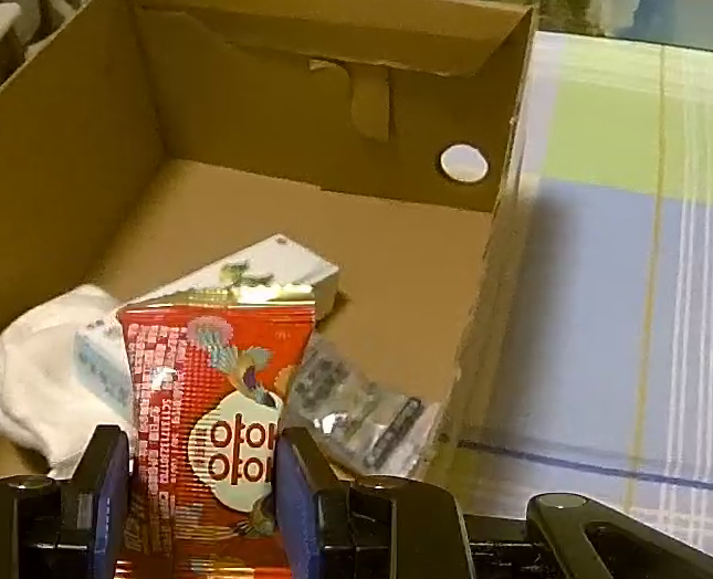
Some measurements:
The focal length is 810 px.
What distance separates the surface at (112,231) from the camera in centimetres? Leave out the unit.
42.9
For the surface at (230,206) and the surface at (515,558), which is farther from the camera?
surface at (230,206)
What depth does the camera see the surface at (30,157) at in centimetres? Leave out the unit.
34.7
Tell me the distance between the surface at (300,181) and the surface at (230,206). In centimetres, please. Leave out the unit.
4.1
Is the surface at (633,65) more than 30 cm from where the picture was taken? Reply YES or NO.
YES
